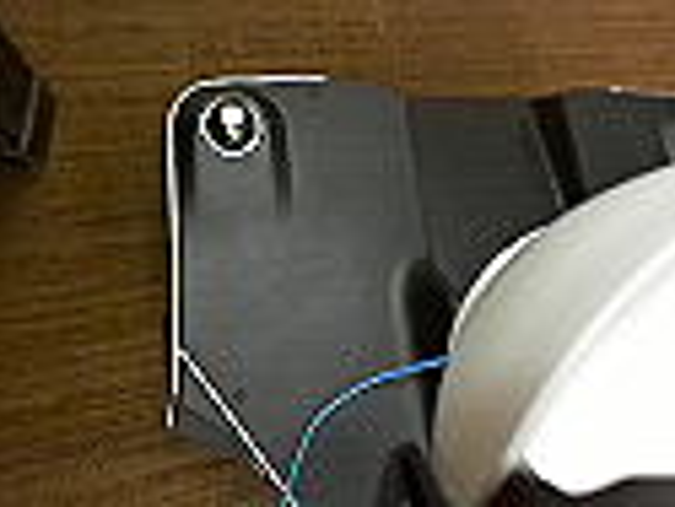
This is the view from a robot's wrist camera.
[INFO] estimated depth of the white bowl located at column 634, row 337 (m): 0.129
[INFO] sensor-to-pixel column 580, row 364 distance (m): 0.116
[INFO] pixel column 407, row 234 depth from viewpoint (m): 0.451
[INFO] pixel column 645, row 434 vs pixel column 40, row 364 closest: pixel column 645, row 434
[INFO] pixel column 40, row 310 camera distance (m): 0.659
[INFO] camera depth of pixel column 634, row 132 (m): 0.556
